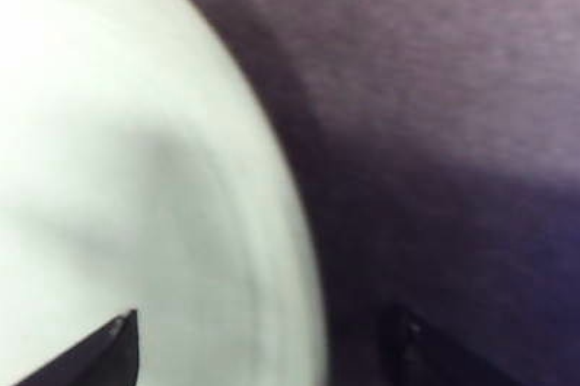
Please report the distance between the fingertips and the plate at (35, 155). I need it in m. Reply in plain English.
0.085 meters, roughly.

